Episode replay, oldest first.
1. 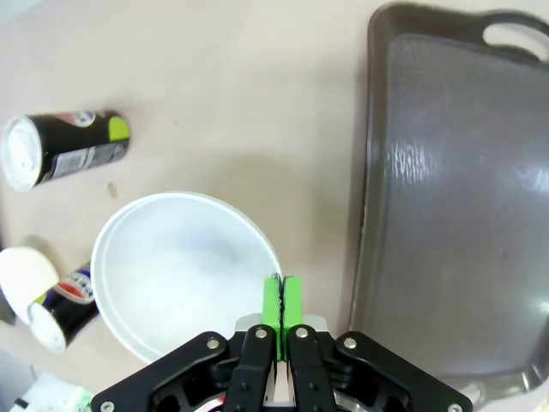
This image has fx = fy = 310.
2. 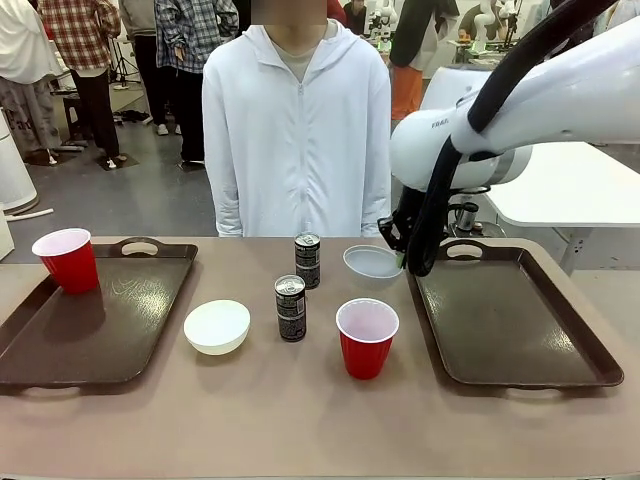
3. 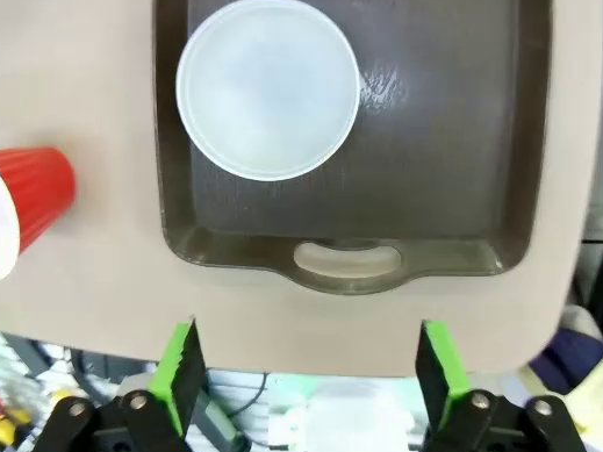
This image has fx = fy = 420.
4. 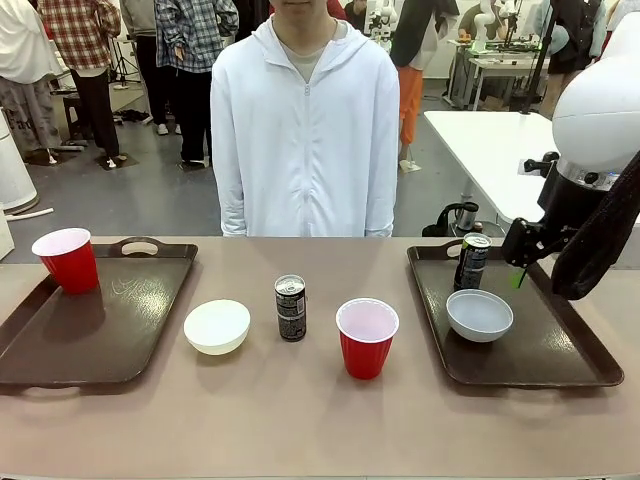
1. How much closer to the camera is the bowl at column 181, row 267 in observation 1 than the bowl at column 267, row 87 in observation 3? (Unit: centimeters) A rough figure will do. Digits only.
11
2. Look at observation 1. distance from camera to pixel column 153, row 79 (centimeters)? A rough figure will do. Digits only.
24
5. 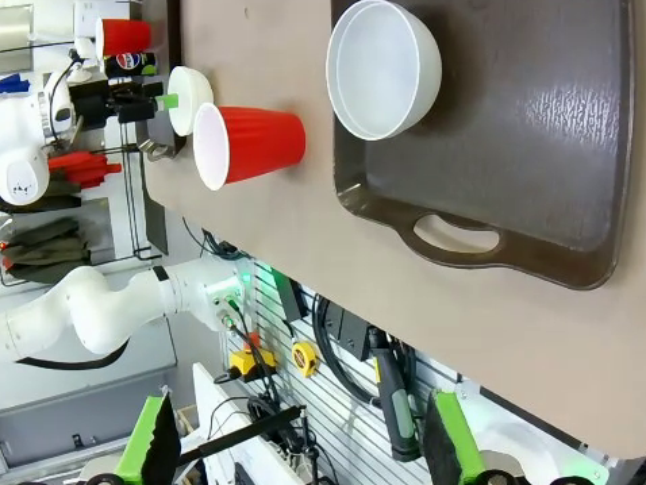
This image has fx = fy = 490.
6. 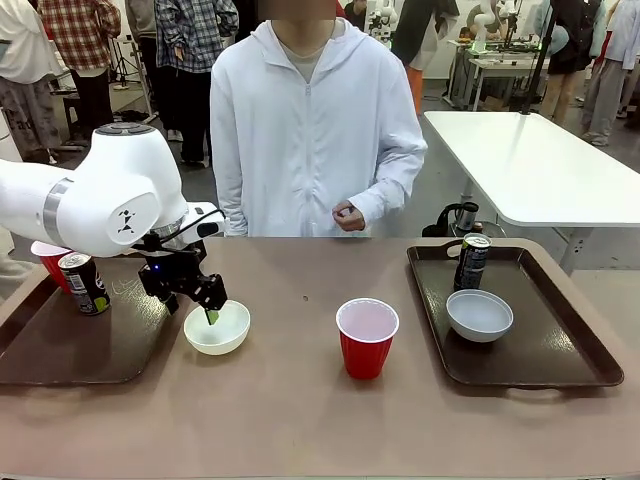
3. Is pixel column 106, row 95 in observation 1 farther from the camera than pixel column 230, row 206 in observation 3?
no
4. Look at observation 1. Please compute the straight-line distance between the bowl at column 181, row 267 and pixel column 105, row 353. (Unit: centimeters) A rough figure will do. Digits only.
30
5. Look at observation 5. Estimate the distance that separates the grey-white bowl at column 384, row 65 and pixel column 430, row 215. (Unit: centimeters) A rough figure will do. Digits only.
14
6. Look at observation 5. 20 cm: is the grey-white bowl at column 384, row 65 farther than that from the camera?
yes
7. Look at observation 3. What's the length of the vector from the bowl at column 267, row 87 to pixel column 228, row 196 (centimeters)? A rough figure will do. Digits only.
9
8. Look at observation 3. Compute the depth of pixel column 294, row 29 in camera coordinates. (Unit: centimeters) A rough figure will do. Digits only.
26
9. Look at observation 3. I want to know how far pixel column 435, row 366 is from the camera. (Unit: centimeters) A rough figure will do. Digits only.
11
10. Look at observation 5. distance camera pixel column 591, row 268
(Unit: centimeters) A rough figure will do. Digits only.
29
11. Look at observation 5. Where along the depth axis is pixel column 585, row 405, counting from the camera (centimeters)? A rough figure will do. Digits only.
32
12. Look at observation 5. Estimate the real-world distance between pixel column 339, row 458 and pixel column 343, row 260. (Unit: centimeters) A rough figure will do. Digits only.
55
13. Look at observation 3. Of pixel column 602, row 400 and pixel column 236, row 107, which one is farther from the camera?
pixel column 602, row 400
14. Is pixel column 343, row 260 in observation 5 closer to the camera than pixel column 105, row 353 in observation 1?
no
